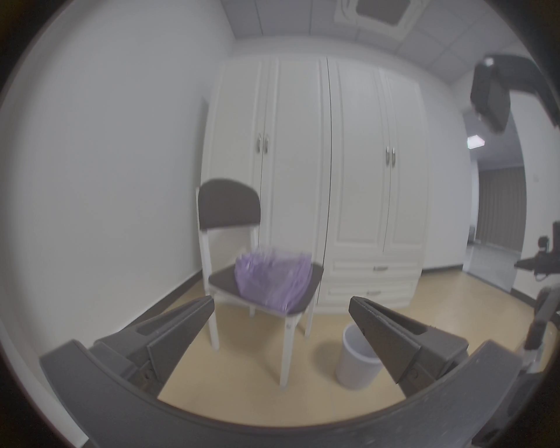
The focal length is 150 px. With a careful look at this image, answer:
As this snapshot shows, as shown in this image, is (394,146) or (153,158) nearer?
(153,158)

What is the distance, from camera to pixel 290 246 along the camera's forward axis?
886 millimetres

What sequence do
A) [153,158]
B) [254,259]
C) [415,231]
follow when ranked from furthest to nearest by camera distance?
[415,231]
[153,158]
[254,259]

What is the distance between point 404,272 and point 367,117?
106.8 cm

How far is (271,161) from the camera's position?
831 millimetres

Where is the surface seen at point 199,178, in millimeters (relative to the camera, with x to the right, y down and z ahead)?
(-688, -401, 1179)

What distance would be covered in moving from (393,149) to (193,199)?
1.487 metres

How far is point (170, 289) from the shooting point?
86.5 cm

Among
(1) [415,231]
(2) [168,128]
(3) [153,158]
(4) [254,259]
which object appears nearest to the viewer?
(4) [254,259]

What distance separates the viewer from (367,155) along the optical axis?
0.784m

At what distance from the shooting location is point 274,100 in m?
0.775

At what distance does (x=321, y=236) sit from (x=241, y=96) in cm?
103.5

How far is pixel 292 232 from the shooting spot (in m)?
0.875

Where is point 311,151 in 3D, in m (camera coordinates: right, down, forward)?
(0.181, -0.421, 0.807)

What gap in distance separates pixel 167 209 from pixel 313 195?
3.028 ft

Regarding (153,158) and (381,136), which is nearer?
(153,158)

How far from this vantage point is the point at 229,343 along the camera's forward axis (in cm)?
63.9

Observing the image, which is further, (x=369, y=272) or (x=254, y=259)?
(x=369, y=272)

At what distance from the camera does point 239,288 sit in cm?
42.6

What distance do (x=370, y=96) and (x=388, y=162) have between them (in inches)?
18.81

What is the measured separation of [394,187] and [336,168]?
1.342 feet

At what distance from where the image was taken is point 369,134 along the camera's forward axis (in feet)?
2.504

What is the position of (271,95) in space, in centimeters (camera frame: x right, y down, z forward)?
(-4.8, -81.2, 76.9)
